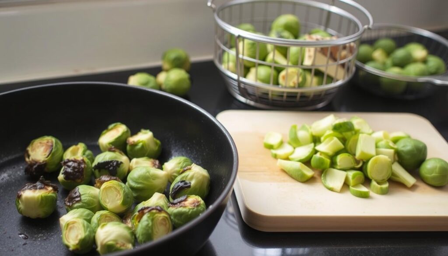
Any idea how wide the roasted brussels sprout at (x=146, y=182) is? about 3.5 cm
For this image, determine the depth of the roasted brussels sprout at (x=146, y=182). about 59.2 cm
